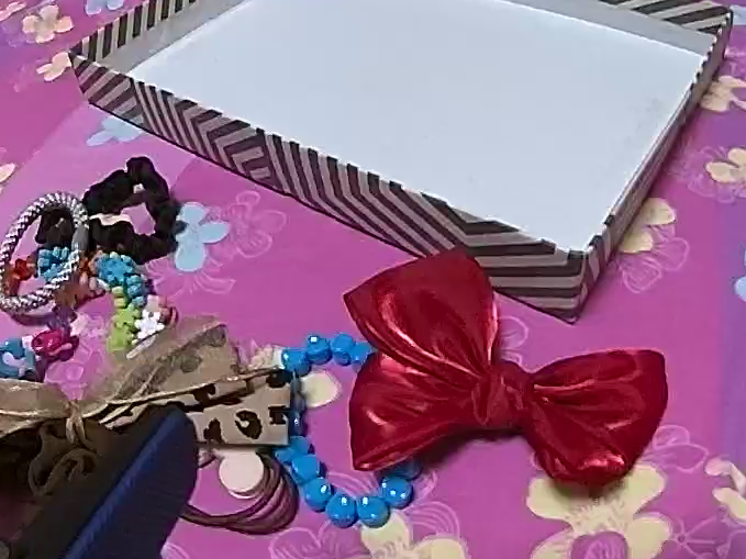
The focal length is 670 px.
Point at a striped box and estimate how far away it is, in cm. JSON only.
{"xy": [325, 161], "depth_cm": 25.7}
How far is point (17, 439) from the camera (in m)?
0.175
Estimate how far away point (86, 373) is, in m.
0.224
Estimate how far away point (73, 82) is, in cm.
38.8
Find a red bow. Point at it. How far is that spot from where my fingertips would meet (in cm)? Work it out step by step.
Where the fingertips would meet: at (475, 404), depth ≈ 12.9 cm
Red bow: at (491, 376), depth ≈ 20.1 cm
Ahead = object depth - fingertip depth = 20.1 - 12.9 = 7.2 cm
Right of the fingertips ≈ 0.5 cm
Down from the fingertips ≈ 1.1 cm
Straight-line distance = √(ahead² + right² + down²) = √(7.2² + 0.5² + 1.1²) = 7.3 cm
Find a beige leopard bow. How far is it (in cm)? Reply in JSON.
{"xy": [106, 412], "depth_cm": 18.2}
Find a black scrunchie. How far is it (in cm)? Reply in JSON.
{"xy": [138, 198], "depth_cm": 29.3}
